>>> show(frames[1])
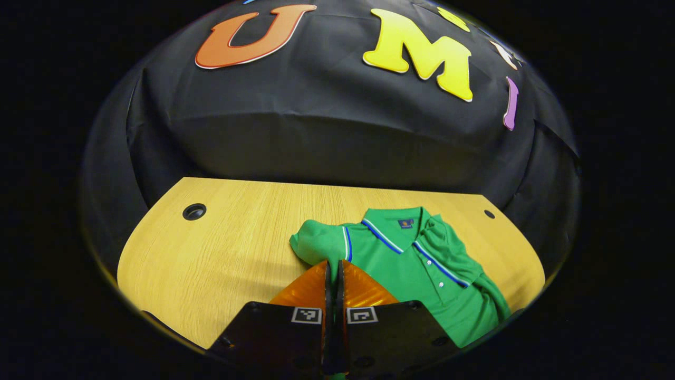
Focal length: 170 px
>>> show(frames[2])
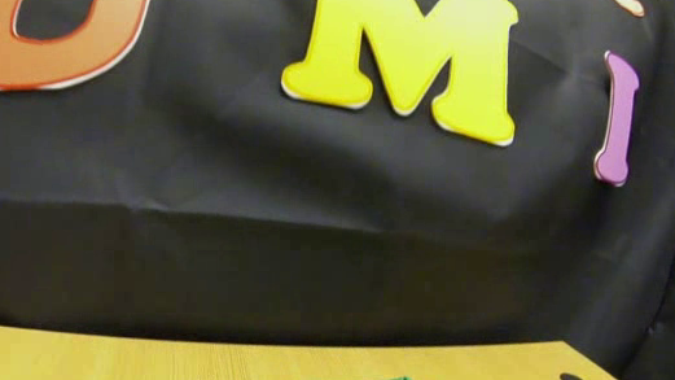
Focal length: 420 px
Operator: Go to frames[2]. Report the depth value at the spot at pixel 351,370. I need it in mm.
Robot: 457
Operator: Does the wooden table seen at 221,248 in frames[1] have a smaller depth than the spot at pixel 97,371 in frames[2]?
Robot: yes
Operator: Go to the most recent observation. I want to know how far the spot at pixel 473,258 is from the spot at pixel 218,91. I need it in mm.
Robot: 418
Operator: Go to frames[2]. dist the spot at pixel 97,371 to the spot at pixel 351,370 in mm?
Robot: 297
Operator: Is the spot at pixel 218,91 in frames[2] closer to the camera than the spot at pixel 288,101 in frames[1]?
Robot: no
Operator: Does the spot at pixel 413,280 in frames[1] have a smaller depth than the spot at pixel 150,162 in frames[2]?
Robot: yes
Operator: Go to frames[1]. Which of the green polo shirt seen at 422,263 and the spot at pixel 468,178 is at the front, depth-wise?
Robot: green polo shirt seen at 422,263
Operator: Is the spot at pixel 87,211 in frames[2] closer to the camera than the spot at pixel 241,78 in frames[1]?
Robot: no
